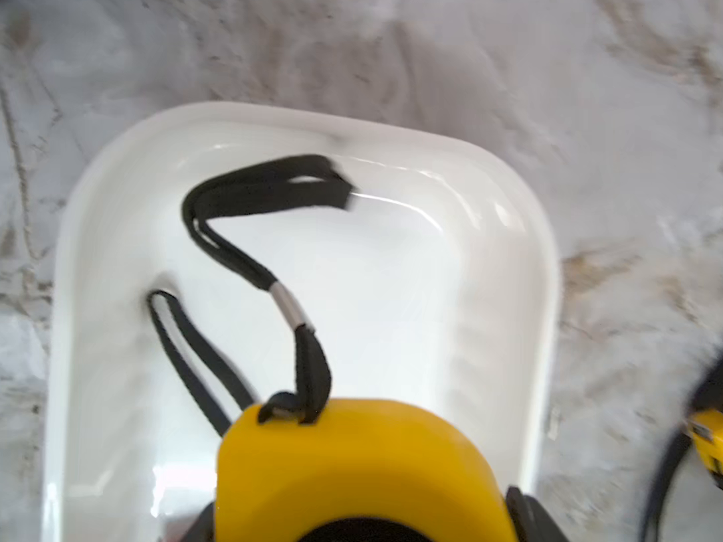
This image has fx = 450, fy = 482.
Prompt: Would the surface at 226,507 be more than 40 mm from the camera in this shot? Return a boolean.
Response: True

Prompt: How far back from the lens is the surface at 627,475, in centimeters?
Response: 24.9 cm.

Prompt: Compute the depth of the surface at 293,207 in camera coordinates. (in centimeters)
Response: 19.7 cm.

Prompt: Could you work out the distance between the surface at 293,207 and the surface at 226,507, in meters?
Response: 0.137 m.

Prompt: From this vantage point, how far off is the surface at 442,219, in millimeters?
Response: 215 mm.

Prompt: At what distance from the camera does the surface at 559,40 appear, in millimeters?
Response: 215 mm.

